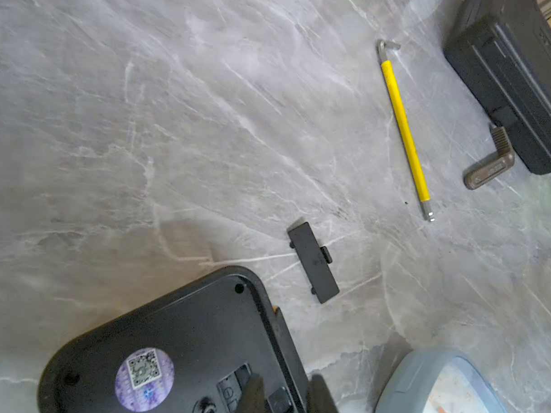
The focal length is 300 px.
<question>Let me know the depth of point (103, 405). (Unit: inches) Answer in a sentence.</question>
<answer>From the lens, point (103, 405) is about 4.7in away.</answer>
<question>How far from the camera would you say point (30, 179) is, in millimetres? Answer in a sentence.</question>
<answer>The distance from the camera to point (30, 179) is 159mm.</answer>
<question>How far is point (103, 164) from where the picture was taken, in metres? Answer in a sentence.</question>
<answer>The estimated depth of point (103, 164) from the camera is 0.176m.</answer>
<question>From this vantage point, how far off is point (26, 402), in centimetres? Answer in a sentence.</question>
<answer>Point (26, 402) appears at a camera distance of 13.6cm.</answer>
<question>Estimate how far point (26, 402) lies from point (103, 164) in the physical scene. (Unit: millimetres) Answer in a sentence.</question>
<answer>The Euclidean distance from point (103, 164) to point (26, 402) measures 113mm.</answer>
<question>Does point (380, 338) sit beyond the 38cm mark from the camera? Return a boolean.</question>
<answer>False</answer>
